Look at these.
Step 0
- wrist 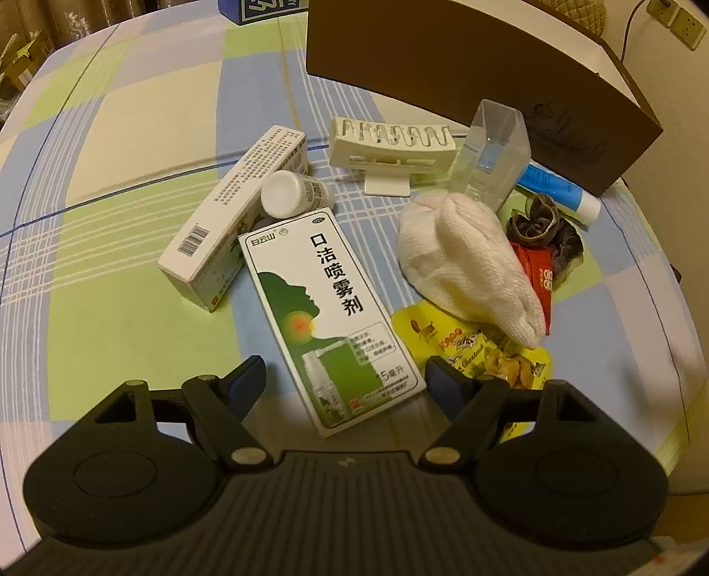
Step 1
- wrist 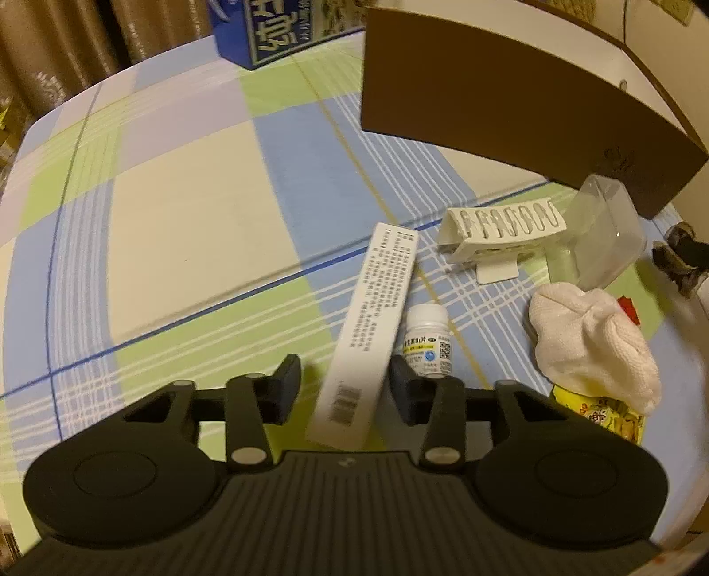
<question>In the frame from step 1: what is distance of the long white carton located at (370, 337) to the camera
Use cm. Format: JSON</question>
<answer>{"value_cm": 13}</answer>
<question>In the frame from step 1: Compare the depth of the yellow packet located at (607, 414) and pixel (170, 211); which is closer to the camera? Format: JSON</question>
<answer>{"value": "yellow packet located at (607, 414)"}</answer>
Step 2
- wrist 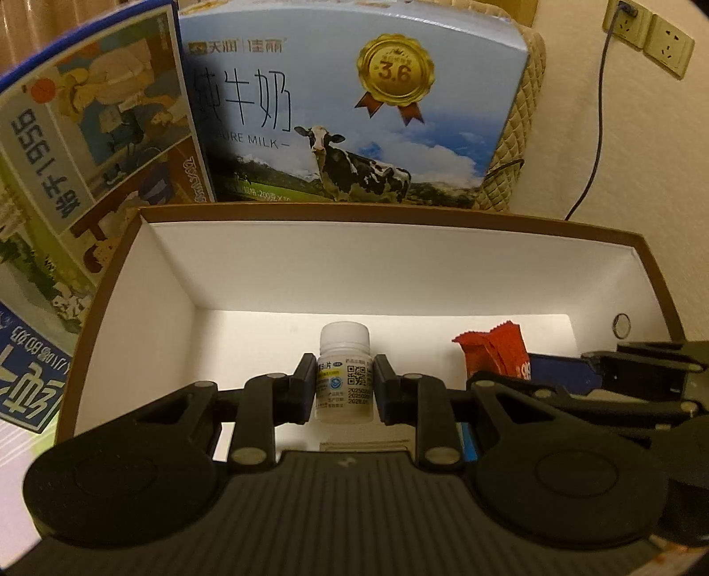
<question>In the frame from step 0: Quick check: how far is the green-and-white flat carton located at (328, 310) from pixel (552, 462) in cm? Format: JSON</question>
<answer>{"value_cm": 10}</answer>
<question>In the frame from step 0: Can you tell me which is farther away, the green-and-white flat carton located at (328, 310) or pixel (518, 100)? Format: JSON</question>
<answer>{"value": "pixel (518, 100)"}</answer>
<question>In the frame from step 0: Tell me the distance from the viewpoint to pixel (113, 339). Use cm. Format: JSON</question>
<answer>{"value_cm": 14}</answer>
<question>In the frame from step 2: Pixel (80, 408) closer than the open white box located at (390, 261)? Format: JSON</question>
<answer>{"value": true}</answer>
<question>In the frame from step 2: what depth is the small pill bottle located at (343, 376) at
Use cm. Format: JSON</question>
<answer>{"value_cm": 13}</answer>
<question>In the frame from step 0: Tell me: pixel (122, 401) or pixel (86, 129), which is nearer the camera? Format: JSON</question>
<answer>{"value": "pixel (122, 401)"}</answer>
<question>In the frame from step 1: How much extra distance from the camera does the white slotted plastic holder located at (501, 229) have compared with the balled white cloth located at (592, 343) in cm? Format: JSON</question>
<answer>{"value_cm": 4}</answer>
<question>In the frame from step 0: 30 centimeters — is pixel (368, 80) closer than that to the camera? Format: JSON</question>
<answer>{"value": true}</answer>
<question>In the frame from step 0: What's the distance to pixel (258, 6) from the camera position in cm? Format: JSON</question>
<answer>{"value_cm": 27}</answer>
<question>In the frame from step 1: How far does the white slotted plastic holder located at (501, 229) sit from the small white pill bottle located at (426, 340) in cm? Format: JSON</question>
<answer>{"value_cm": 7}</answer>
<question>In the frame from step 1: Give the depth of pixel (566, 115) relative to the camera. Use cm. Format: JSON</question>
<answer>{"value_cm": 16}</answer>
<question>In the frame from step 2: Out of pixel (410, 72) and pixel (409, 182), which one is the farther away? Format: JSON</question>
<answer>{"value": "pixel (409, 182)"}</answer>
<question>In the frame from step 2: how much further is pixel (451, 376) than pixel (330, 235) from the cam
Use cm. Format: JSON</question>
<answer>{"value_cm": 4}</answer>
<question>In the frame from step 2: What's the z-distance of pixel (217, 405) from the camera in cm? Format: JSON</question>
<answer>{"value_cm": 9}</answer>
